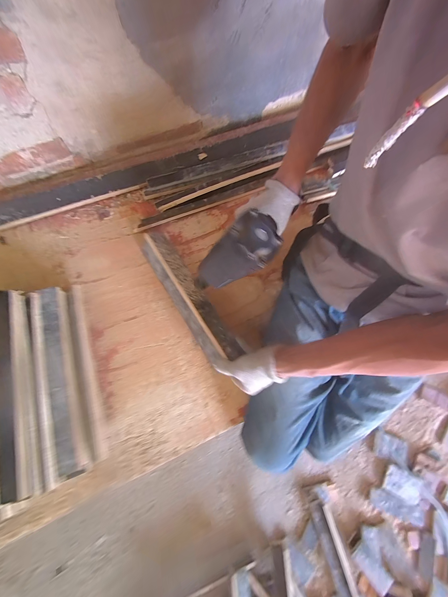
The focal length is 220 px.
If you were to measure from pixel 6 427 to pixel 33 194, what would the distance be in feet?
1.828

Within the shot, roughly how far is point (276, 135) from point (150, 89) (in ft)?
1.311

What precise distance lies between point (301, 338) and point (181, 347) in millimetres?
275

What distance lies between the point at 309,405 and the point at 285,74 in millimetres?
954

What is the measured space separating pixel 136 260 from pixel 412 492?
156.1 cm

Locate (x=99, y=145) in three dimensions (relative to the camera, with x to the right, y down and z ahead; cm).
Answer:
(-35.2, -43.2, 63.5)

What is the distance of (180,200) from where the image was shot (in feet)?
2.029

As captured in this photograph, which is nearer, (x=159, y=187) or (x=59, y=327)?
(x=59, y=327)

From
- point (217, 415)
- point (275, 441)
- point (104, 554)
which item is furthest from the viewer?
point (104, 554)

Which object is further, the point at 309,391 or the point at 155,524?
the point at 155,524

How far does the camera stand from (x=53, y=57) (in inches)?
17.44

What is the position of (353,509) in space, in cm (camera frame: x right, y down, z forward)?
(59.4, 96.8, 102.8)

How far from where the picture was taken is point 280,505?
1014 millimetres

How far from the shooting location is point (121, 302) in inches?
21.73

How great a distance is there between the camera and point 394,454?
109.1 centimetres

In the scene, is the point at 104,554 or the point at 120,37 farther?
the point at 104,554

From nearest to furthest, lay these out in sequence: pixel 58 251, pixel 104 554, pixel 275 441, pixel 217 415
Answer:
pixel 275 441 → pixel 217 415 → pixel 58 251 → pixel 104 554

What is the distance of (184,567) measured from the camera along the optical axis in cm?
90.9

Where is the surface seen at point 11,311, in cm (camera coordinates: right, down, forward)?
(-42.6, 2.7, 45.0)

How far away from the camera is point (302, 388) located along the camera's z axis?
460mm

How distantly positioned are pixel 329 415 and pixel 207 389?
315 millimetres

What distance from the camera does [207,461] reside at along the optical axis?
104.0cm

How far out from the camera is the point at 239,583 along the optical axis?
875 mm
